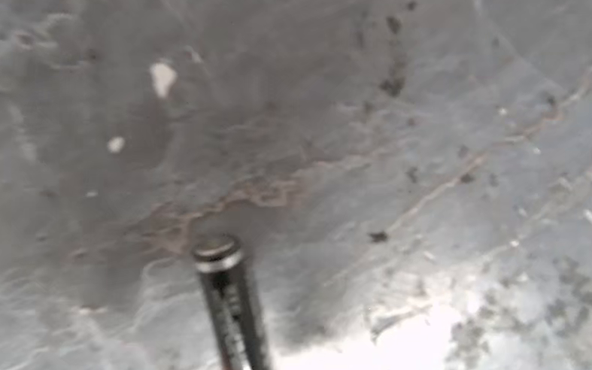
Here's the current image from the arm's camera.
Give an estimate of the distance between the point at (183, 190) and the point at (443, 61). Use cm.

6

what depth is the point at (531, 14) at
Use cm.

10

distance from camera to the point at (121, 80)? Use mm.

97

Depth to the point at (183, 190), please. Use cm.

10

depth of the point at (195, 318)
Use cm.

11

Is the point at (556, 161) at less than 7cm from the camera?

No

